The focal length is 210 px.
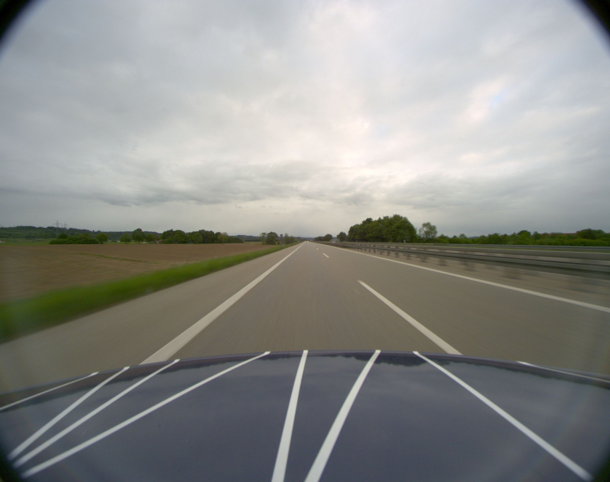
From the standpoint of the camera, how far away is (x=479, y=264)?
8885 mm

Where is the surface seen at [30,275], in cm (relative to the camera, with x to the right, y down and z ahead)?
(-2805, 326, 2178)

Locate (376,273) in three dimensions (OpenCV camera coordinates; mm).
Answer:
(3461, 1473, 10489)

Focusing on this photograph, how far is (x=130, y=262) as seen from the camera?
34.5m

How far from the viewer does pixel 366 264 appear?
13.9 meters

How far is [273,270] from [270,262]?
16.3ft

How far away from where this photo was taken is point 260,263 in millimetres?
16174

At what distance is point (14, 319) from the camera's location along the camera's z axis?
13.9ft

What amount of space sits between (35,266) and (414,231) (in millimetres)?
74882

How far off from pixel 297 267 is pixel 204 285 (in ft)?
18.6

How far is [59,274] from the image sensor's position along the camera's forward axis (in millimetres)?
22850

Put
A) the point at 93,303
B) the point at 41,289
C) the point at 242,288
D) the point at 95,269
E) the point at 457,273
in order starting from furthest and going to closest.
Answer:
the point at 95,269
the point at 41,289
the point at 457,273
the point at 242,288
the point at 93,303

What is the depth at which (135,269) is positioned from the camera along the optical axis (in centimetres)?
2711

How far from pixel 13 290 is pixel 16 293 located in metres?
1.46

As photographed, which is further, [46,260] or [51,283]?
[46,260]

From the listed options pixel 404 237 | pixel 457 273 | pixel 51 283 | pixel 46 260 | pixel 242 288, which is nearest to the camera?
pixel 242 288

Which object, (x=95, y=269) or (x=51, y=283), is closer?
(x=51, y=283)

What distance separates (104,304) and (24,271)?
32.3 metres

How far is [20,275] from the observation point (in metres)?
21.7

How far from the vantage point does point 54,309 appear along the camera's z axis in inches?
187

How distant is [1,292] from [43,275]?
30.8 ft

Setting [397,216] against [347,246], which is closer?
[347,246]

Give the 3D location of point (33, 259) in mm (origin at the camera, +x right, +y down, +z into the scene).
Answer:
(-46395, 2737, 36439)
